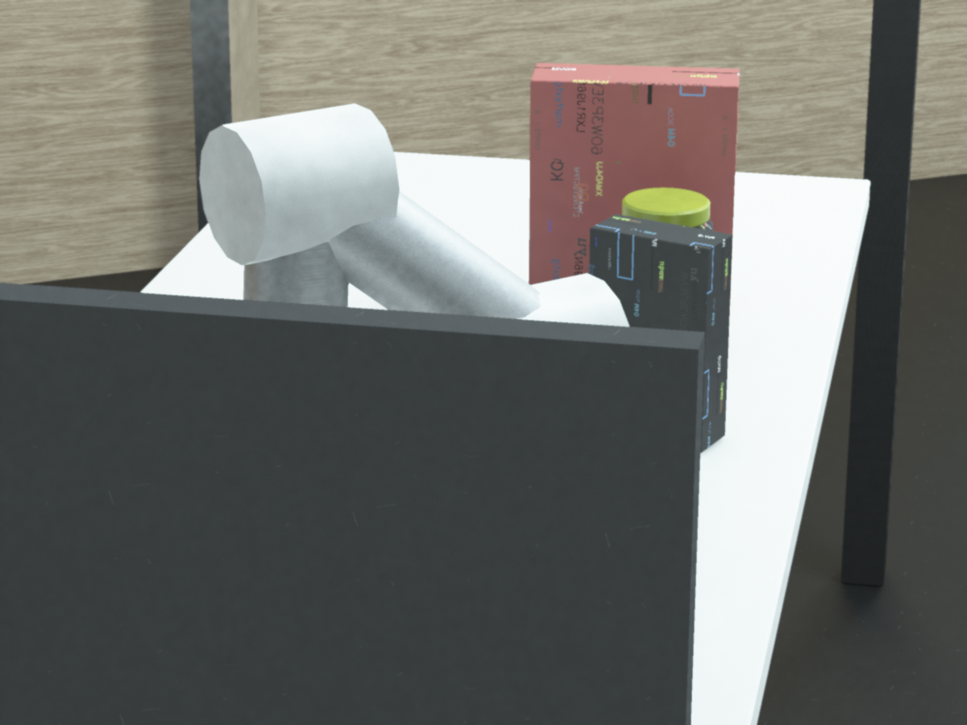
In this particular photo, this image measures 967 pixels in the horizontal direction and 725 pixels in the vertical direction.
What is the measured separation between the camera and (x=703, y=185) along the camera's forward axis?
2168mm

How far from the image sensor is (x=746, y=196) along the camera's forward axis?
253.1 centimetres

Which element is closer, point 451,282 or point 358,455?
point 358,455

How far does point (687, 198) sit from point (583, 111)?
134 mm

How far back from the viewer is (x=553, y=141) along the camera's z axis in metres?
2.168

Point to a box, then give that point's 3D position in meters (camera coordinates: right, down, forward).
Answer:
[622,150], at (0.114, -0.174, 2.164)

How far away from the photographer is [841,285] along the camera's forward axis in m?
2.285

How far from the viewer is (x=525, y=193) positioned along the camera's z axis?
2.536 m

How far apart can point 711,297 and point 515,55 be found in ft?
9.435

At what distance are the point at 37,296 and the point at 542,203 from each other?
3.773 ft

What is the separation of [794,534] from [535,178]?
48.0 cm

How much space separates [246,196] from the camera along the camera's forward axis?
1.444 m

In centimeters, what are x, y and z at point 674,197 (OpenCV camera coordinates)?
(15.0, -13.0, 208.1)

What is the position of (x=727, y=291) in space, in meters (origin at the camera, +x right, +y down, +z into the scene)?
(0.176, -0.051, 1.911)

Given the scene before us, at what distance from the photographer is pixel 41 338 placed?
1064 millimetres

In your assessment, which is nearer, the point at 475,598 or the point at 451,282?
the point at 475,598

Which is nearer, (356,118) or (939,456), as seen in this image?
(356,118)

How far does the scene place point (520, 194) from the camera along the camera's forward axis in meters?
2.534
